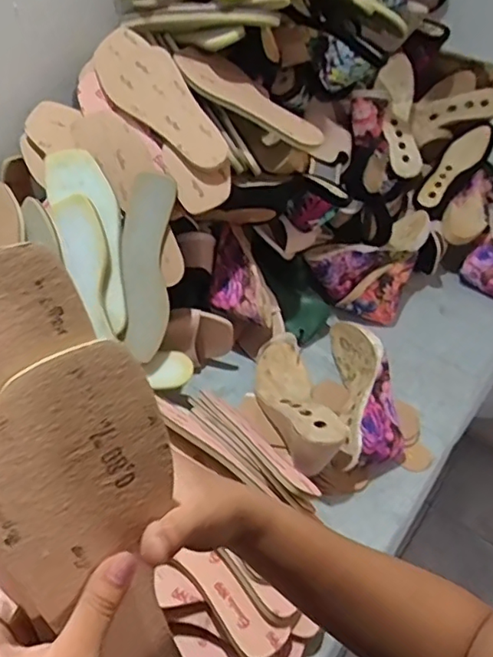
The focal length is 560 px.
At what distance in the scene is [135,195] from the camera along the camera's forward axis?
0.72 m

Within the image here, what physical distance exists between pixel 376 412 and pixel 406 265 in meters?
0.33

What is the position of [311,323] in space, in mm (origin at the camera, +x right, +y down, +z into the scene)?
(106, -8, 905)

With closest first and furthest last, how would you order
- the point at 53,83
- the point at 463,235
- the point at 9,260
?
the point at 9,260, the point at 53,83, the point at 463,235

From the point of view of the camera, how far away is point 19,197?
0.75m

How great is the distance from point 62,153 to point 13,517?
0.58 m

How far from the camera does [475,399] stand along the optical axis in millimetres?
836

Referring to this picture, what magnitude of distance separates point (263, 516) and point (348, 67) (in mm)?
768

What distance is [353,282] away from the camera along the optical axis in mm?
916

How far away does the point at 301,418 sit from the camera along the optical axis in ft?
2.21

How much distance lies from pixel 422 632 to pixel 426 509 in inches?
51.59

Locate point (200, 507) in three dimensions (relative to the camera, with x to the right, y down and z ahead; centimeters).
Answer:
(-2.5, 9.6, 29.5)

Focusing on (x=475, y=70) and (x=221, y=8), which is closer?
(x=221, y=8)

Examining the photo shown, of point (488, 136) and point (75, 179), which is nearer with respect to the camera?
point (75, 179)

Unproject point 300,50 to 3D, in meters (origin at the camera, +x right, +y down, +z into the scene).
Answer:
(0.084, -0.435, 0.892)

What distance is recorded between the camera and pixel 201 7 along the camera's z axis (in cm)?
74.9

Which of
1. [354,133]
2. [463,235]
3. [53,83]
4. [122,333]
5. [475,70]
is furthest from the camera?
[475,70]

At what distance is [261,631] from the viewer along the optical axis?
0.52 m

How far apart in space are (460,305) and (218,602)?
696 millimetres

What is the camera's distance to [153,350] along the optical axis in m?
0.73

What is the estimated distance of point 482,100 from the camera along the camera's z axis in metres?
1.11

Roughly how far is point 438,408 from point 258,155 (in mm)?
458

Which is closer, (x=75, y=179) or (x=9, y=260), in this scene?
(x=9, y=260)
